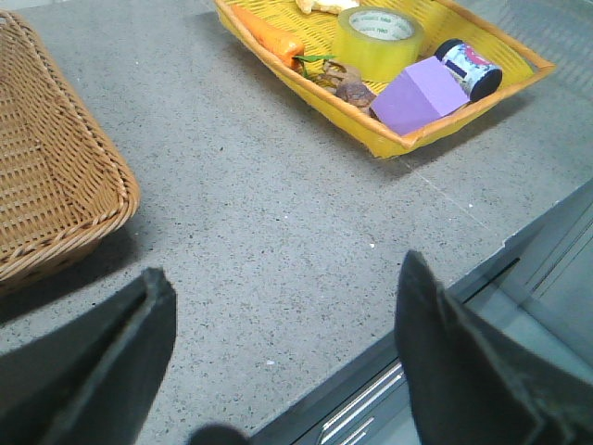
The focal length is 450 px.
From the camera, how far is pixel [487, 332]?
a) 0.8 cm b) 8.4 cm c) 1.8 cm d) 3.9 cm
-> b) 8.4 cm
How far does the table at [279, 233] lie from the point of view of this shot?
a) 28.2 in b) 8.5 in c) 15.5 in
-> c) 15.5 in
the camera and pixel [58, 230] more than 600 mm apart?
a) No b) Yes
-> a) No
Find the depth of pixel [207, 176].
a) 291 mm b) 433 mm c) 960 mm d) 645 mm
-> b) 433 mm
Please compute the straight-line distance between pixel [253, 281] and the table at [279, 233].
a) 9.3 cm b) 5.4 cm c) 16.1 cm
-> b) 5.4 cm
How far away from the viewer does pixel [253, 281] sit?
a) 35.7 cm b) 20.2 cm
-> a) 35.7 cm
